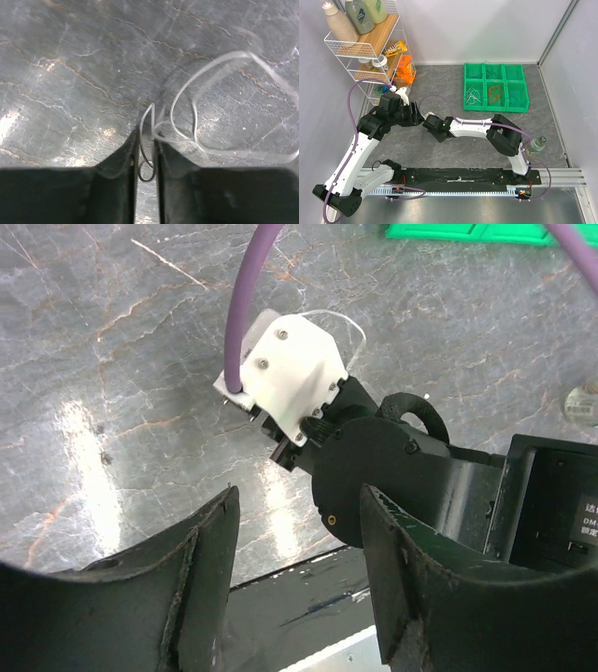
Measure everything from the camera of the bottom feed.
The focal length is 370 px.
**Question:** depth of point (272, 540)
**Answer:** About 38.8 cm

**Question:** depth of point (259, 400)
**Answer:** About 19.9 cm

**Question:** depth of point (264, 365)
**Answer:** About 19.9 cm

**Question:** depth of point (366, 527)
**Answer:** About 13.5 cm

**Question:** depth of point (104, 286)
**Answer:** About 29.7 cm

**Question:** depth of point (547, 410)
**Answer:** About 54.1 cm

